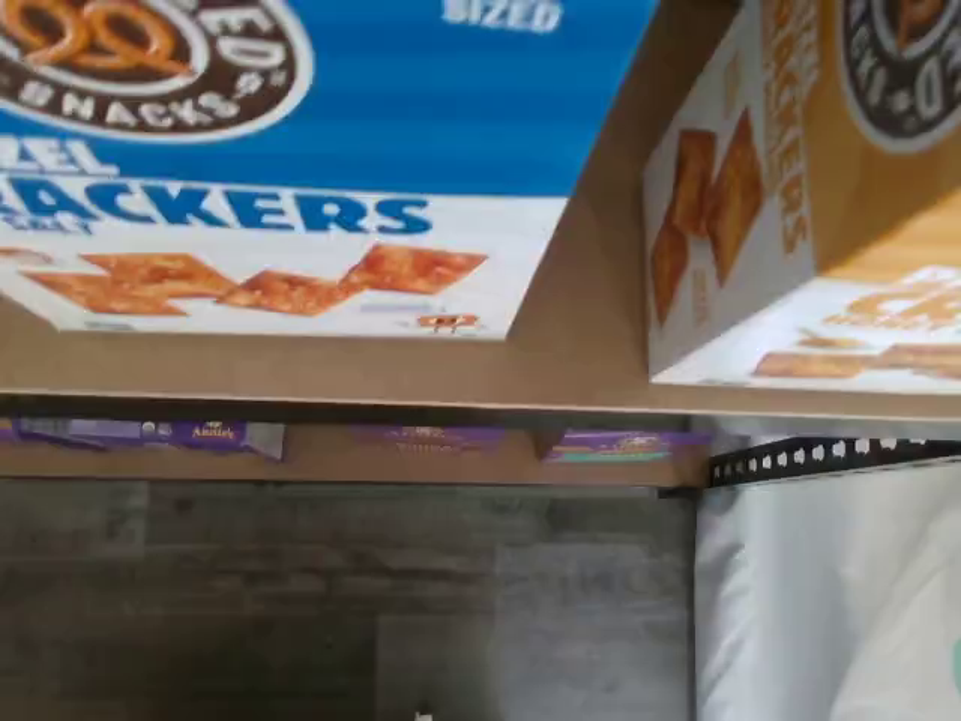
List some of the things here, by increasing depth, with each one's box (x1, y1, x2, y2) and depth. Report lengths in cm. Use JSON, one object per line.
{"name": "blue cracker box", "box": [0, 0, 656, 338], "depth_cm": 15.2}
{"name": "orange cracker box", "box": [643, 0, 961, 394], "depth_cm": 17.2}
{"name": "purple snack box", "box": [69, 419, 284, 460], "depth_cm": 80.5}
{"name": "purple snack box", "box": [545, 431, 709, 463], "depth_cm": 81.2}
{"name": "purple snack box", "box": [351, 425, 506, 454], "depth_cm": 82.0}

